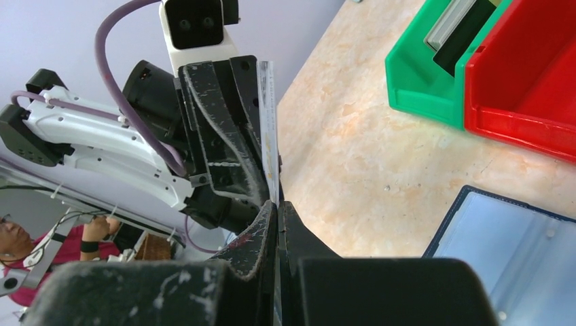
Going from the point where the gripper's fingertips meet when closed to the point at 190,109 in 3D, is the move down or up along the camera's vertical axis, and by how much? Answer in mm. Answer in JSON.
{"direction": "up", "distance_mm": 63}

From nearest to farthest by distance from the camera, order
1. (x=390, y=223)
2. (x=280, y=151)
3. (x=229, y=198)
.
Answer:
(x=390, y=223) → (x=229, y=198) → (x=280, y=151)

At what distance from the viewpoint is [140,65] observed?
0.28 meters

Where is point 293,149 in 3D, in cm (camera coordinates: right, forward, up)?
(1.1, 62.0, 3.2)

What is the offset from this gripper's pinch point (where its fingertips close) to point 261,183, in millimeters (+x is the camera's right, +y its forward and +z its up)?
(-12, 27, 9)

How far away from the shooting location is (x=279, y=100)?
0.86 meters

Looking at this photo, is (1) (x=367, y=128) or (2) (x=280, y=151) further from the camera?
(2) (x=280, y=151)

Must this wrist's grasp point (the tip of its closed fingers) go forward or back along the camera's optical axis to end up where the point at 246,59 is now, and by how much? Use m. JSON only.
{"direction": "forward", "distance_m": 0.076}

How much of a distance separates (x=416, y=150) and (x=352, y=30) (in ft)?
1.35

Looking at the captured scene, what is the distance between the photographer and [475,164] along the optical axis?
29.5 centimetres

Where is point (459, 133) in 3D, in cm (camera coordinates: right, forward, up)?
(19.1, 32.6, 3.5)

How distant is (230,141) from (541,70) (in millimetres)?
294

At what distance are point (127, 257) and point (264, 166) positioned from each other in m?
1.14

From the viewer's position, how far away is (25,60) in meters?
0.64

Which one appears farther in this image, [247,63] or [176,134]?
[176,134]

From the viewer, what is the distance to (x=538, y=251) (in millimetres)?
219

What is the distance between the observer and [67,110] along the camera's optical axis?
0.37 metres

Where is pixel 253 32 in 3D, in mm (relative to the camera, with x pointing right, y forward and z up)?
(-94, 780, 354)

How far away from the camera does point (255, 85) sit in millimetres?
221

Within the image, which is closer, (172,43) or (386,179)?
(172,43)

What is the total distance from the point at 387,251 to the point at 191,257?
1.990 ft

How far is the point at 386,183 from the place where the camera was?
377mm

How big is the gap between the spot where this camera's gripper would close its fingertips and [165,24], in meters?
0.17

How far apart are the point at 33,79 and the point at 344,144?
1.453 ft

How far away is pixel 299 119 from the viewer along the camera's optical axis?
2.187 ft

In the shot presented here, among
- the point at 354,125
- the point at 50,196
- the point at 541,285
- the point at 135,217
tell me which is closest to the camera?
the point at 541,285
